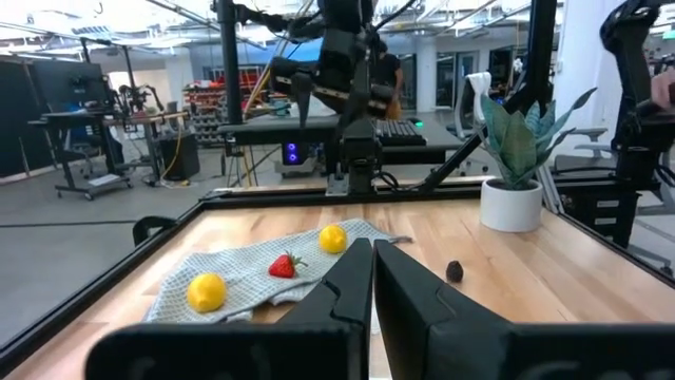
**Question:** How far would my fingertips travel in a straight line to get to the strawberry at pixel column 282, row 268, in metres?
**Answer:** 0.380

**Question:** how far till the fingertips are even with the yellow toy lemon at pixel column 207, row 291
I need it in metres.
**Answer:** 0.239

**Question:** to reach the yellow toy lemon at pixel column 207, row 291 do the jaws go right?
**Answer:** no

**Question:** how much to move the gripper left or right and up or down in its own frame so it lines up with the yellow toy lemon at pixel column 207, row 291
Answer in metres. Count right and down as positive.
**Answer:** -0.167, 0.189

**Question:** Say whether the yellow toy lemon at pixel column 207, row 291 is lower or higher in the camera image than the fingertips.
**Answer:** lower

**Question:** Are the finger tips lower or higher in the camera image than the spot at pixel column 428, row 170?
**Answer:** lower

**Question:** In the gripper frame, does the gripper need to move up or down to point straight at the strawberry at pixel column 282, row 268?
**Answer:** down

